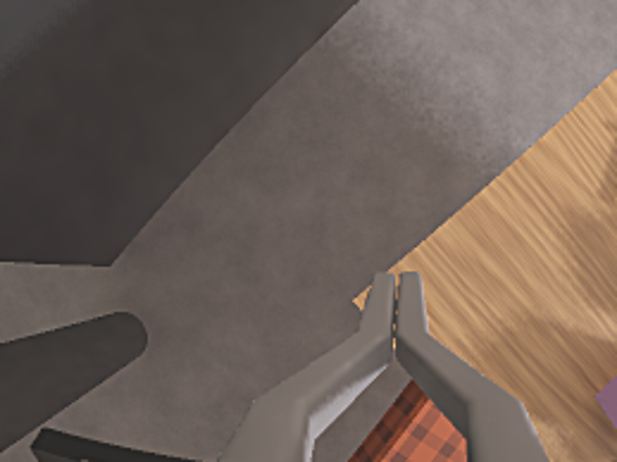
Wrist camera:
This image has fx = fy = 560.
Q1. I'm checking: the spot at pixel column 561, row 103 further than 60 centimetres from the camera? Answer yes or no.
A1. Yes.

